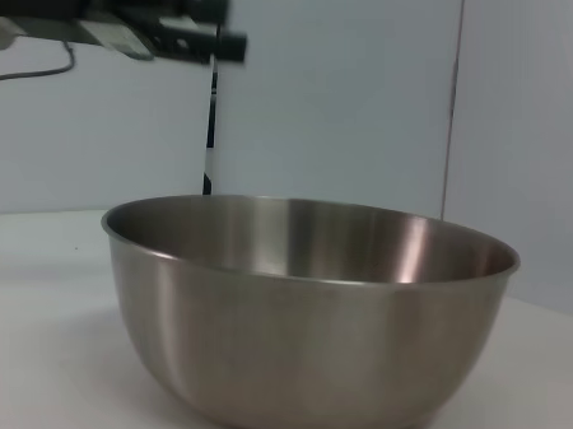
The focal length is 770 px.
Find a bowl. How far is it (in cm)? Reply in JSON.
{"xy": [299, 318], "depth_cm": 32.2}
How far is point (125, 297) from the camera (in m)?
0.378
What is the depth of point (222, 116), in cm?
100.2
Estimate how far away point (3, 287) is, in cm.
57.5
